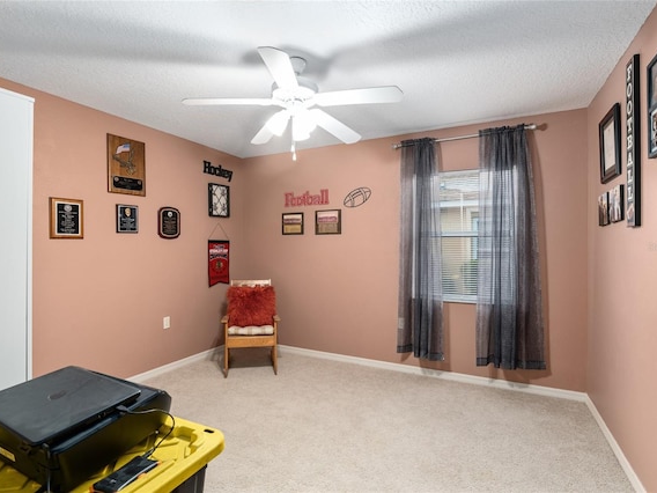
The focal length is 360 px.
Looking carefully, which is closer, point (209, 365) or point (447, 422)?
point (447, 422)

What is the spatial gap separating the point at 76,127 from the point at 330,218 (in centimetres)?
249

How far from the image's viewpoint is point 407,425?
8.70 feet

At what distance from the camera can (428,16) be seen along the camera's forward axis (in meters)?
1.88

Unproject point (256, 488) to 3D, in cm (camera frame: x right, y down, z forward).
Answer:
(-39, 131, 196)

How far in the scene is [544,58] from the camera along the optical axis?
7.54 feet

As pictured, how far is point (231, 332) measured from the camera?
362 centimetres

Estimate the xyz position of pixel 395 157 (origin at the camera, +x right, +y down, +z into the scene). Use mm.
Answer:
(687, -920, 3801)

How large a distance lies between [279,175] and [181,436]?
3.75 metres

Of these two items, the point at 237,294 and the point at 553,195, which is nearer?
the point at 553,195

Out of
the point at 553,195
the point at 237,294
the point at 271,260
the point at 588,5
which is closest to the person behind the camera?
the point at 588,5

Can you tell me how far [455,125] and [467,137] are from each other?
6.9 inches

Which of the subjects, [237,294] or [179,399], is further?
[237,294]

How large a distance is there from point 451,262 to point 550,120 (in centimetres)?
147

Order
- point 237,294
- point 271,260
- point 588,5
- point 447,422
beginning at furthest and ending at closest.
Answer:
point 271,260, point 237,294, point 447,422, point 588,5

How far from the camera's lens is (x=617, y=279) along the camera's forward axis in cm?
237

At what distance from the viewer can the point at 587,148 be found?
120 inches

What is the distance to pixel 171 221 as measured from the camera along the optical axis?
12.2ft

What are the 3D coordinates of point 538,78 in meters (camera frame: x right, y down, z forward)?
(1.45, -1.17, 2.56)

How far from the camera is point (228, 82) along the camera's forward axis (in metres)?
2.55

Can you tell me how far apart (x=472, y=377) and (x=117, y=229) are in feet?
11.7

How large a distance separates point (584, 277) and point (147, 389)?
3382 mm

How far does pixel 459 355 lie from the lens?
3523 mm
